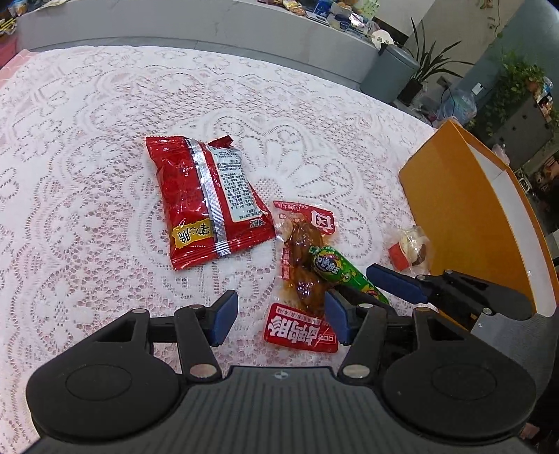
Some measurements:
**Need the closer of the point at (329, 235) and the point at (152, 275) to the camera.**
the point at (152, 275)

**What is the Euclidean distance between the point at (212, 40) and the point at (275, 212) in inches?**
57.8 inches

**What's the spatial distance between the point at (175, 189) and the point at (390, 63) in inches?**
61.6 inches

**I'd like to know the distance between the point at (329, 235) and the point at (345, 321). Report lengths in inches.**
5.6 inches

